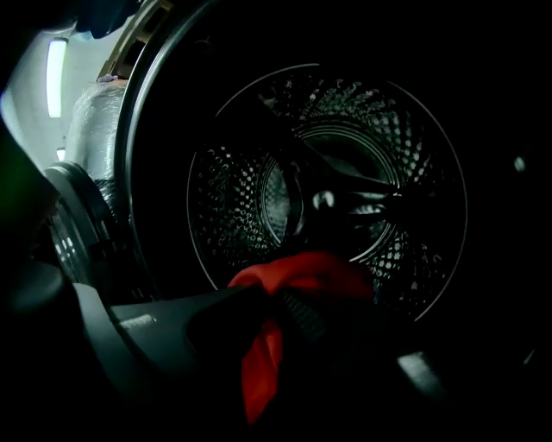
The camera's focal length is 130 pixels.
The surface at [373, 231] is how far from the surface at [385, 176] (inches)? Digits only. 7.0
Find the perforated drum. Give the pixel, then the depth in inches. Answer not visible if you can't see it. [345, 169], 14.3 in
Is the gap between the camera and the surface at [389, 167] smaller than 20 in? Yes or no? yes
